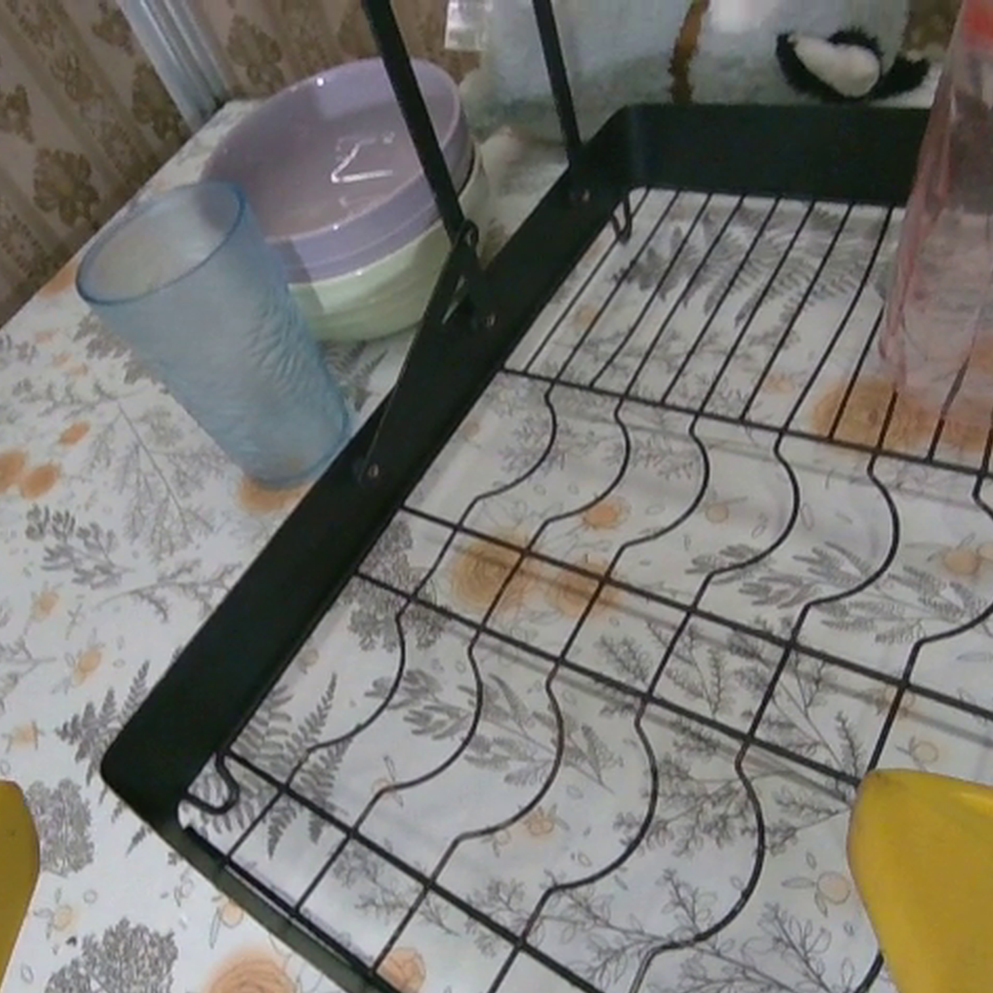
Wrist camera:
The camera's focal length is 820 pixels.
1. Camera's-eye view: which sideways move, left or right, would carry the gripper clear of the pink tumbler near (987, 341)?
Left
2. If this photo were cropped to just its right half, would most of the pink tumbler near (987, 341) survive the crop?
Yes
